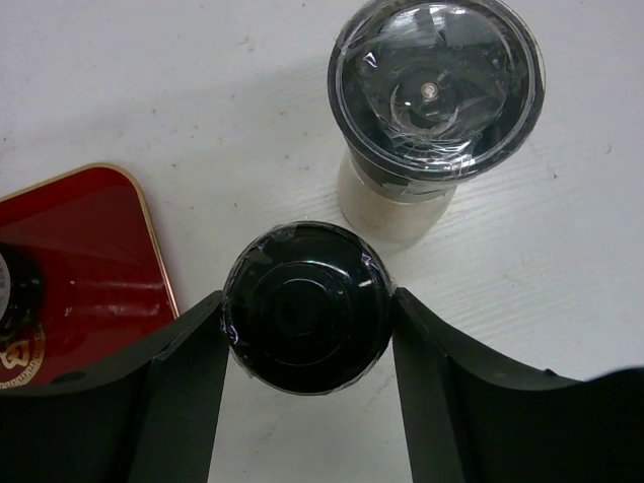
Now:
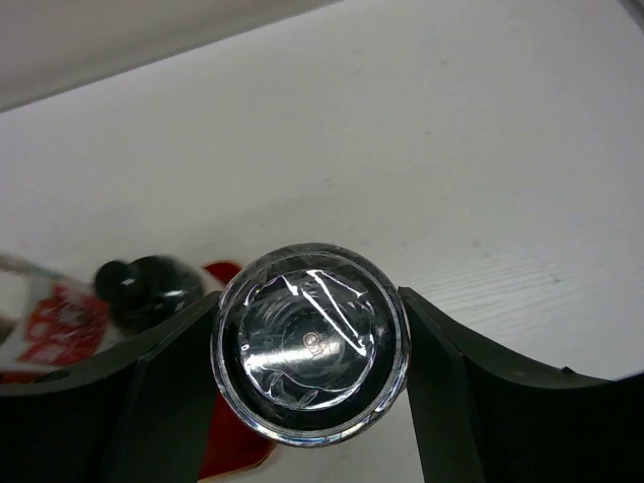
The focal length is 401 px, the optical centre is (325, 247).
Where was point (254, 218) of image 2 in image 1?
[141, 100]
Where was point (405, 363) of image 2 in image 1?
on the gripper
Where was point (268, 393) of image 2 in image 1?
moved
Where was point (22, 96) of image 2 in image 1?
out of view
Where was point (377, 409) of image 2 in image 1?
moved
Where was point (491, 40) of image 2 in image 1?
out of view
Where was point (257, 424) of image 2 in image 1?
moved
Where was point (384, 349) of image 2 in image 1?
moved
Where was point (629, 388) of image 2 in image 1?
on the gripper
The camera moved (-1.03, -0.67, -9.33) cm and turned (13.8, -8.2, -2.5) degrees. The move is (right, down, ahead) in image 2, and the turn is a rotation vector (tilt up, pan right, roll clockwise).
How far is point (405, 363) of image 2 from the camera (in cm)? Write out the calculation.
Same point in image 1: it moves with the camera, so can't triangulate
Depth by eye ≈ 11.4 cm
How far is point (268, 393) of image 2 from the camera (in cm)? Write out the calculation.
Same point in image 1: it moved, so can't triangulate
Depth by eye ≈ 11.3 cm
